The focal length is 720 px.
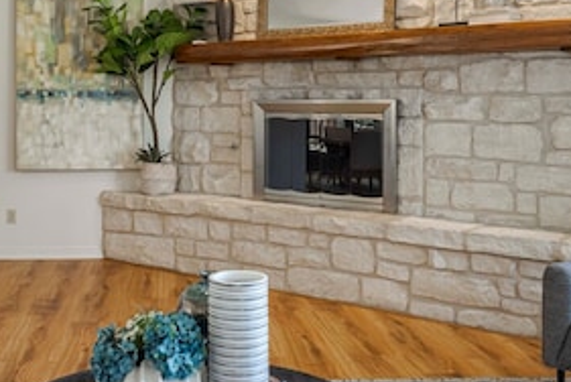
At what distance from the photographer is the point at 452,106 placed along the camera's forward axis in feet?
14.2

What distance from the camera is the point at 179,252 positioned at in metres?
5.08

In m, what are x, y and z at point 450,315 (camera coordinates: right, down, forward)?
(0.87, 0.66, 4.18)

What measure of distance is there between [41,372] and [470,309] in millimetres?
2256

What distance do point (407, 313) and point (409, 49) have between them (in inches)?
58.6

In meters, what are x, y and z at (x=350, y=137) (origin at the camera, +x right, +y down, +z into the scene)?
(0.40, -0.35, 4.63)

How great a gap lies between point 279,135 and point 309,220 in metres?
0.68

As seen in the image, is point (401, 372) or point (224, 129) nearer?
point (401, 372)

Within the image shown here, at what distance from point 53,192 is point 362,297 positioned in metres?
2.38

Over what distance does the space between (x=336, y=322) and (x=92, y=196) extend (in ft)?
7.15

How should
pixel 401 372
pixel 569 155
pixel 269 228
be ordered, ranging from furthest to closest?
pixel 269 228, pixel 569 155, pixel 401 372

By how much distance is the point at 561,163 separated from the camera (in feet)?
13.3

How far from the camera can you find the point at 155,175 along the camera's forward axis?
5.08 metres

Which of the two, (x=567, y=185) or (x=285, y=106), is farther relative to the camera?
(x=285, y=106)

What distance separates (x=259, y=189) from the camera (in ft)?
16.3

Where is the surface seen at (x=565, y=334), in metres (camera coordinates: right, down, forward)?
(0.99, 0.50, 2.83)

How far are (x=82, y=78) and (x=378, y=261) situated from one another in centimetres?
247

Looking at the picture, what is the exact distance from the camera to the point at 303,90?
4828 millimetres

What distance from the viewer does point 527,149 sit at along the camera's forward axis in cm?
414

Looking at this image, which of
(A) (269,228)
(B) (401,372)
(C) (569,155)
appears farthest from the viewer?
(A) (269,228)

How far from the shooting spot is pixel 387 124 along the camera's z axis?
4.46m

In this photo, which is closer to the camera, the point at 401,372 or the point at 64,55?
the point at 401,372

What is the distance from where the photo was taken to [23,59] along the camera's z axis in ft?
16.6
